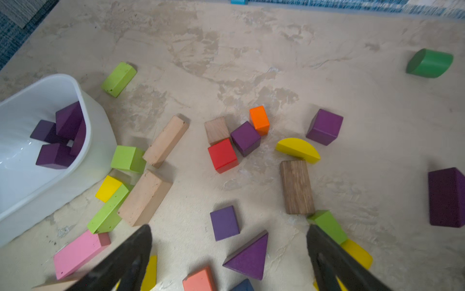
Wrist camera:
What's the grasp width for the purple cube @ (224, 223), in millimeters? 30 millimeters.
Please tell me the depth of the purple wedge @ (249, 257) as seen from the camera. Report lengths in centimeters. 17.0 centimeters.
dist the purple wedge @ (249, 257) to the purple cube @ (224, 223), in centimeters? 4.3 centimeters.
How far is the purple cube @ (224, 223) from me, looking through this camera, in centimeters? 19.5 centimeters.
